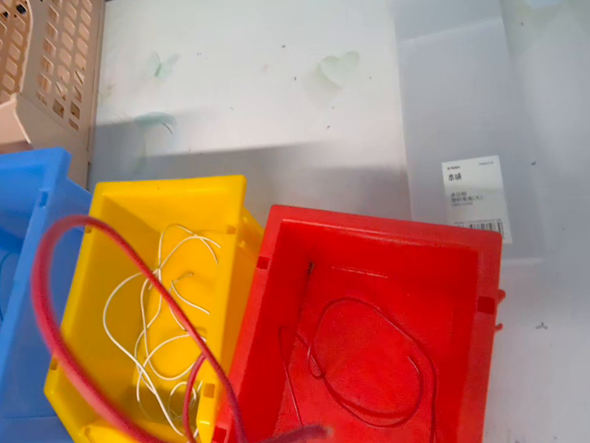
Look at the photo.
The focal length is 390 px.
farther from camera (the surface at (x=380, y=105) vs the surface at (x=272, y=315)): surface at (x=380, y=105)
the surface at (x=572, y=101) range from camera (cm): 31
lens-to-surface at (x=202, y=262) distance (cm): 32
